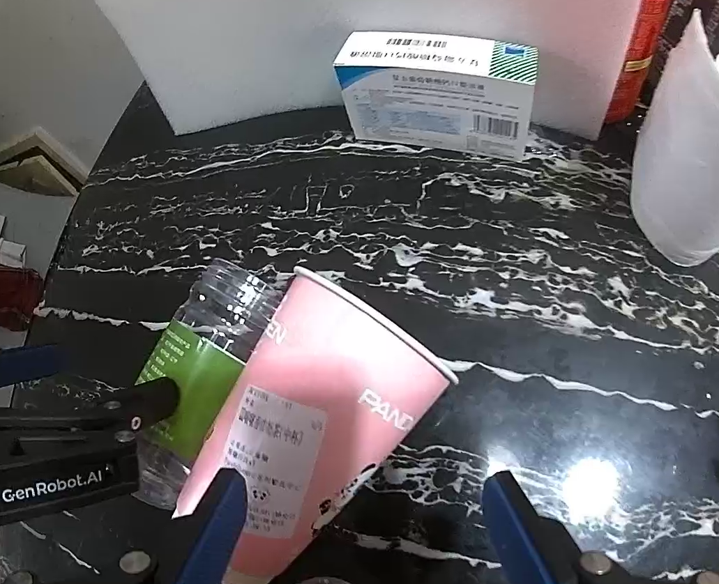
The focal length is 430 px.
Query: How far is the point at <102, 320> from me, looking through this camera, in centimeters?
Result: It's roughly 29.7 cm from the lens.
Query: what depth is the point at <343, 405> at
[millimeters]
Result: 158 mm.
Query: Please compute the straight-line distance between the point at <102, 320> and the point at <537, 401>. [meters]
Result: ~0.314 m
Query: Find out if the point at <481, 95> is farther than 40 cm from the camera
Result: No.
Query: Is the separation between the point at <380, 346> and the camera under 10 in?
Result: Yes.
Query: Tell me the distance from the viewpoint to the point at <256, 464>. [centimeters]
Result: The camera is 15.6 cm from the point at <256, 464>.
